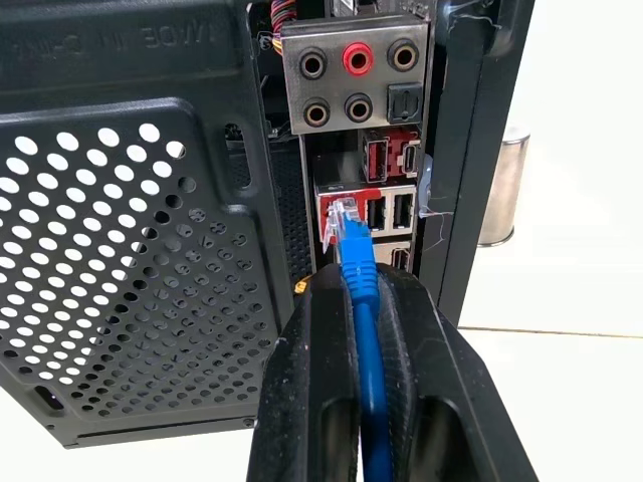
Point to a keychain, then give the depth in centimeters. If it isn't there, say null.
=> null
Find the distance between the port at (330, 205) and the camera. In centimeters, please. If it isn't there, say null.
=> approx. 12.9 centimetres
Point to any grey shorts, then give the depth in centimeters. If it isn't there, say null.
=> null
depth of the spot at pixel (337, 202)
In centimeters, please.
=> approx. 12.7 centimetres
